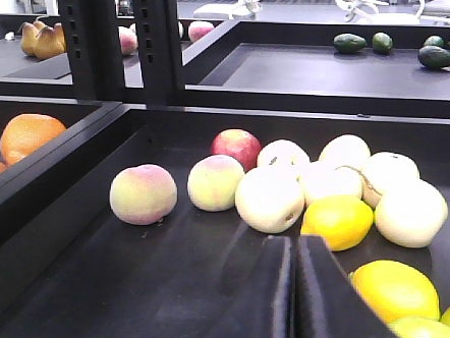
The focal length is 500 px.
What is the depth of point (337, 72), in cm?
129.5
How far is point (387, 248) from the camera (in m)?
0.599
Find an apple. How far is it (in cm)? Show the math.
Location: (215, 176)
Endpoints: (204, 210), (222, 155)
Size in pixels = √((222 - 204)² + (210 - 155)²) = 58 px
True size ≈ 7.8 cm
Distance from the camera = focal length × true size / size in pixels = 500 × 7.8 / 58 = 67.2 cm
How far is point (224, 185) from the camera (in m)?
0.659
